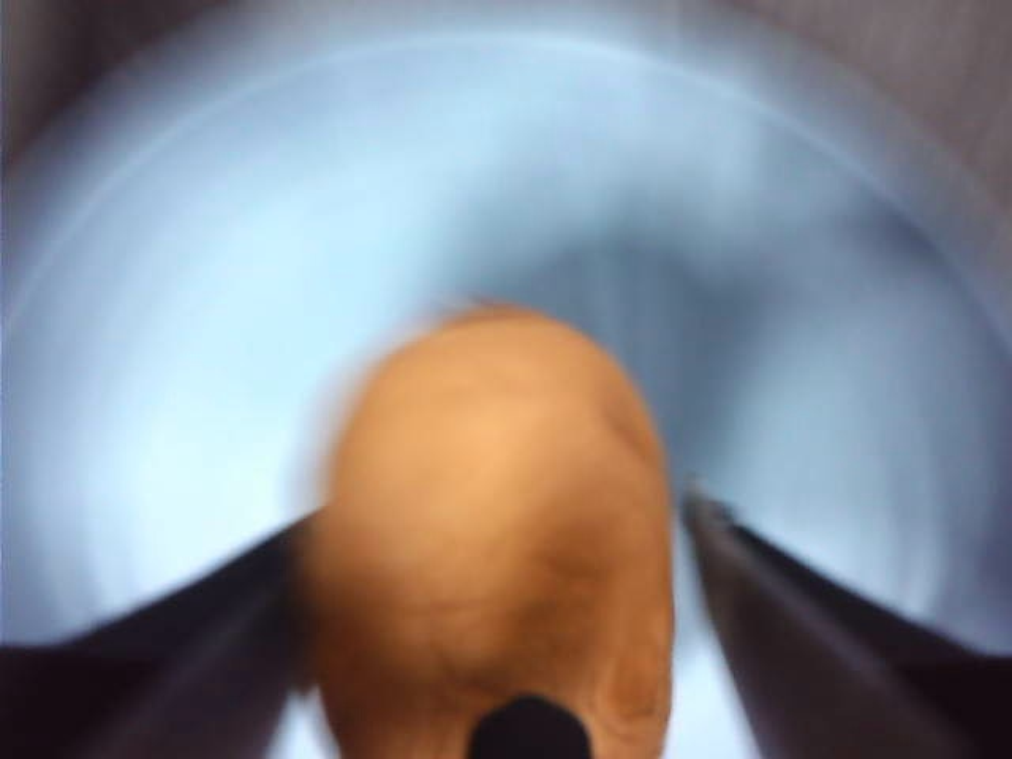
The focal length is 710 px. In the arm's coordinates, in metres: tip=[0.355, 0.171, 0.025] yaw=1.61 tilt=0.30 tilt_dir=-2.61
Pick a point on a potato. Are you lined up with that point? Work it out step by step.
Potato: at (490, 443)
Where the gripper would land: (518, 514)
Gap right in the image ~ 0.002 m
Gap up in the image ~ 0.021 m
Image right, in the arm's axes = (cos(yaw), sin(yaw)) = (cos(1.61), sin(1.61)) = (-0.039, 0.999)
Image up, in the arm's axes = (-sin(yaw), cos(yaw)) = (-0.999, -0.039)
Move = gap right * image right + gap up * image up = 0.002 * (-0.039, 0.999) + 0.021 * (-0.999, -0.039) = (-0.021, 0.001) m
Target = tip + move = (0.355, 0.171) + (-0.021, 0.001) = (0.334, 0.172) m
Length of the move = sqrt((-0.021)**2 + 0.001**2) = 0.021 m
Lined up (within 0.02 m)? 0.021 >= 0.02, so no
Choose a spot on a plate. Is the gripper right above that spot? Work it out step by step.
Plate: at (190, 237)
Where the gripper would land: (518, 514)
Gap right in the image ~ -0.058 m
Gap up in the image ~ 0.049 m
Image right, in the arm's axes = (cos(yaw), sin(yaw)) = (cos(1.61), sin(1.61)) = (-0.039, 0.999)
Image up, in the arm's axes = (-sin(yaw), cos(yaw)) = (-0.999, -0.039)
Move = gap right * image right + gap up * image up = -0.058 * (-0.039, 0.999) + 0.049 * (-0.999, -0.039) = (-0.047, -0.060) m
Target = tip + move = (0.355, 0.171) + (-0.047, -0.060) = (0.308, 0.111) m
Length of the move = sqrt((-0.047)**2 + (-0.060)**2) = 0.076 m
Lined up (within 0.02 m)? 0.076 >= 0.02, so no
